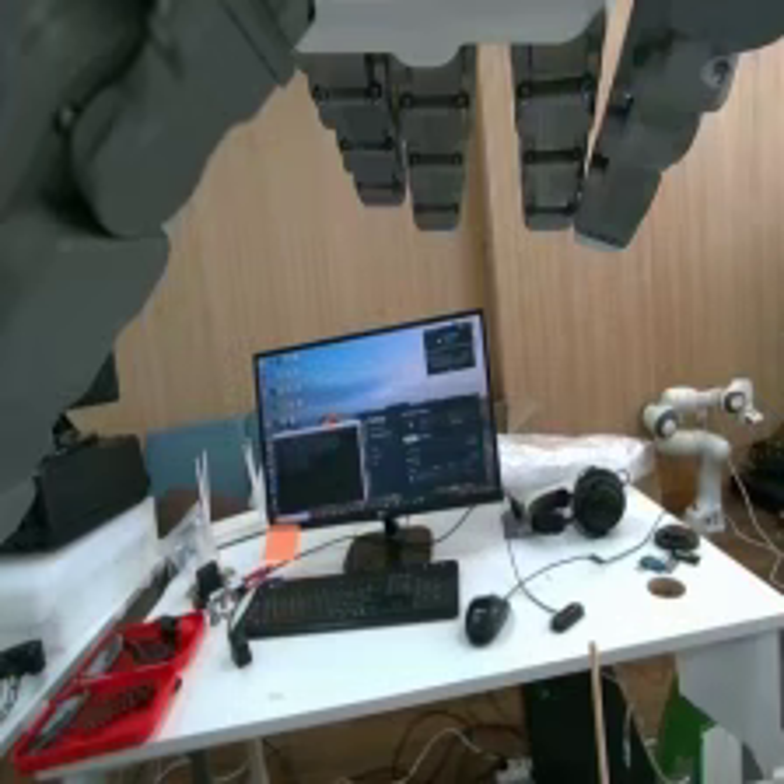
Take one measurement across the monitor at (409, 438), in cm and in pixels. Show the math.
Physical size ≈ 52.4 cm
Opposite edges: (265, 455), (491, 430)
Size in the image = √((491 − 265)² + (455 − 430)²) = 227 px
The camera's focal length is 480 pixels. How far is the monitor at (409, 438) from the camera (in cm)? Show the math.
Depth = focal length × physical size ÷ size in the image = 480 × 52.4 ÷ 227 = 110.8 cm
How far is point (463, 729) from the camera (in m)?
1.68
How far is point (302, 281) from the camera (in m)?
2.78
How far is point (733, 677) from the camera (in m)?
0.76
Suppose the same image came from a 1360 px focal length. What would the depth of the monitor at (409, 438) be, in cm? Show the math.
Depth = focal length × physical size ÷ size in the image = 1360 × 52.4 ÷ 227 = 313.9 cm
